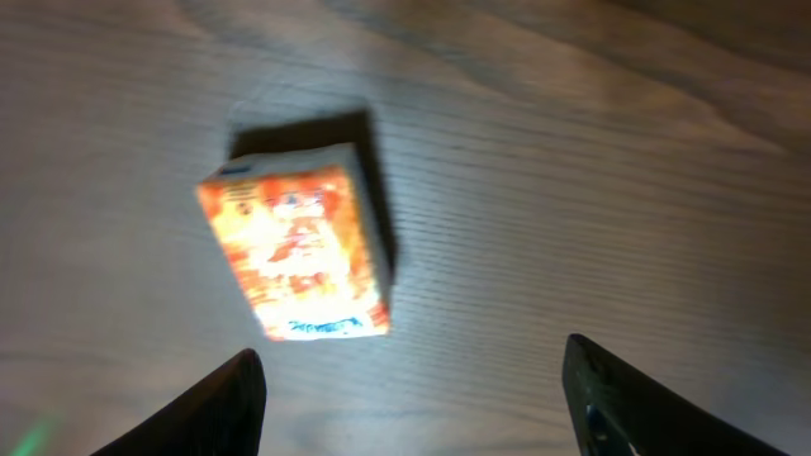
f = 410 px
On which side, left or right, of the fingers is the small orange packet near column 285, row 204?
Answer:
left
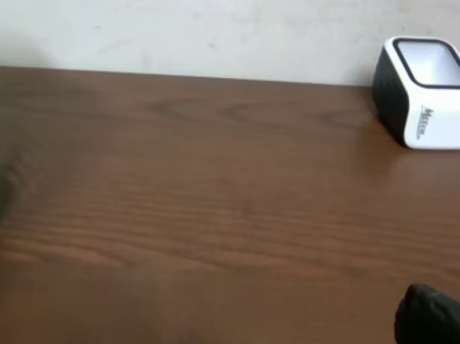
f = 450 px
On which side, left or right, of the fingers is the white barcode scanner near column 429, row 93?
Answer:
right
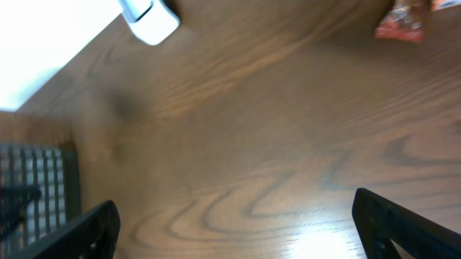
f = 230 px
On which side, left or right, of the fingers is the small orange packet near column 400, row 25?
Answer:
right
